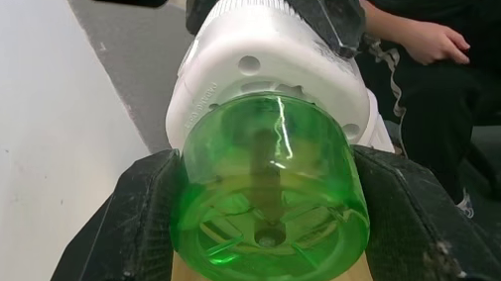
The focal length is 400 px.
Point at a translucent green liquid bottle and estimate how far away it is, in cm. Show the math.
Location: (270, 217)
Edge pixels: (184, 179), (365, 209)
Size in pixels = √((365 − 184)² + (209 − 179)²) = 183 px
Actual size ≈ 3.8 cm
Depth = focal length × actual size / size in pixels = 400 × 3.8 / 183 = 8.3 cm
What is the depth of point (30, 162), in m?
0.400
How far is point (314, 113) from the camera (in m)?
0.091
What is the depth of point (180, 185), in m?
0.088
